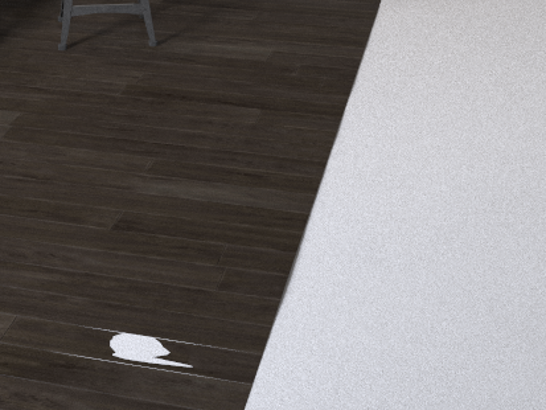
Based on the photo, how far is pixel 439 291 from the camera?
9.39ft

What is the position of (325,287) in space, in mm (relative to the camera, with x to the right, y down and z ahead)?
(122, 192, 2854)

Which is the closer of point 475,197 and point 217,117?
point 475,197

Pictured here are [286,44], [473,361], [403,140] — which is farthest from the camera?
[286,44]

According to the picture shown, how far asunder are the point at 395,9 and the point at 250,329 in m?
2.38

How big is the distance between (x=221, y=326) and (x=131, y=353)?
8.9 inches

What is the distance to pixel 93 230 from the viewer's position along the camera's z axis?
3.05 meters

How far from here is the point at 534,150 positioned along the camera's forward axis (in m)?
3.59

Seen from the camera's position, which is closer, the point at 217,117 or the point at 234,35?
the point at 217,117

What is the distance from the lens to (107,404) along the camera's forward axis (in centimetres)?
242

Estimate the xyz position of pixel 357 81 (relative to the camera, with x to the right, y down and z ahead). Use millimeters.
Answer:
(288, -423, 4038)

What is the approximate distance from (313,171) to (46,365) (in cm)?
115

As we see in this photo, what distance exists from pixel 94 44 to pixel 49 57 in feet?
0.68

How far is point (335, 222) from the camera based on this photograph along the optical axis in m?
3.14

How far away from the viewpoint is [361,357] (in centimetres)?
261

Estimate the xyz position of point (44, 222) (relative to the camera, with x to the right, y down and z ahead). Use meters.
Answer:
(-0.60, 0.05, 3.07)

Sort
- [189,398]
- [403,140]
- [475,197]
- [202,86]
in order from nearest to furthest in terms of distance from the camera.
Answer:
[189,398] → [475,197] → [403,140] → [202,86]

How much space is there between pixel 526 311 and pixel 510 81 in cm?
145

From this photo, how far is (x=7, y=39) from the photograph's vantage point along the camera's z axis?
4319mm

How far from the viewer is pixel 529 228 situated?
3157mm

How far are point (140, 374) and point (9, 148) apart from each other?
1.19 meters

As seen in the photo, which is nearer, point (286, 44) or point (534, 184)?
point (534, 184)

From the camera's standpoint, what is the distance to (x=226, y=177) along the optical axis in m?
3.34
